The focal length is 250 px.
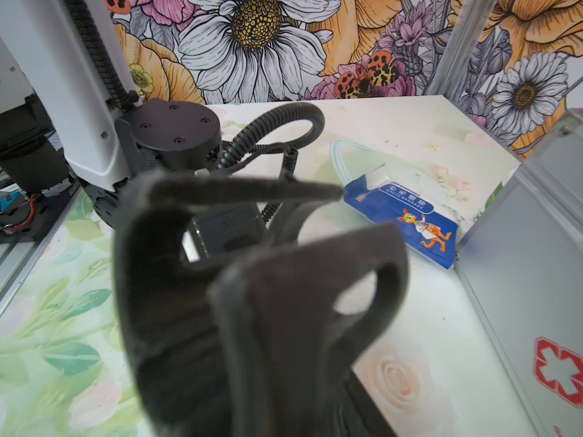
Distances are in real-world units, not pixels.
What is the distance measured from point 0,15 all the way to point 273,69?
0.482 metres

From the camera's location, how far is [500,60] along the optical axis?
1.615ft

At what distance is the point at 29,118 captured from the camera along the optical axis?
0.273m

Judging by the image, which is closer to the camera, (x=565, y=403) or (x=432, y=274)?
(x=565, y=403)

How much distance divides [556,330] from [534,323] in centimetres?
1.5

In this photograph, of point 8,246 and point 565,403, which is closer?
point 565,403

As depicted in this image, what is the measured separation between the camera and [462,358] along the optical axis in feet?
0.739

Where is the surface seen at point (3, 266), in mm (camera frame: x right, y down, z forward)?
(-338, 52, 269)

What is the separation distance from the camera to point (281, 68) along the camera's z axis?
559mm

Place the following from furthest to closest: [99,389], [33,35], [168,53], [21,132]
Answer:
[168,53] → [21,132] → [99,389] → [33,35]

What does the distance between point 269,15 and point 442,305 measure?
1.811 ft

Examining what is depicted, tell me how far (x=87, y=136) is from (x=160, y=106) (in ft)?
0.181

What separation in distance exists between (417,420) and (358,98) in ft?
1.850

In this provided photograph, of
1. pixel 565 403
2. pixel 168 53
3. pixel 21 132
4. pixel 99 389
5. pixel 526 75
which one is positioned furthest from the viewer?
pixel 168 53

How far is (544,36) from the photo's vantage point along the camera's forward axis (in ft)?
1.381

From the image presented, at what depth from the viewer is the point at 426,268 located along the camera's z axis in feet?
0.938

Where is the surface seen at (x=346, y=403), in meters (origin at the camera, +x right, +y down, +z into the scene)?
(0.015, 0.048, 0.067)

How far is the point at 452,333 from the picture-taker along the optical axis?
240mm

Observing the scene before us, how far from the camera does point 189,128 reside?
174mm

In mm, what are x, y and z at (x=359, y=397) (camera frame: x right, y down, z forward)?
(19, 47, 68)

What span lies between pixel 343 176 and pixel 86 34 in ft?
1.072

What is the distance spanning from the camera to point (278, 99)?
0.603 metres

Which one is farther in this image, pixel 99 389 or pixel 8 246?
pixel 8 246
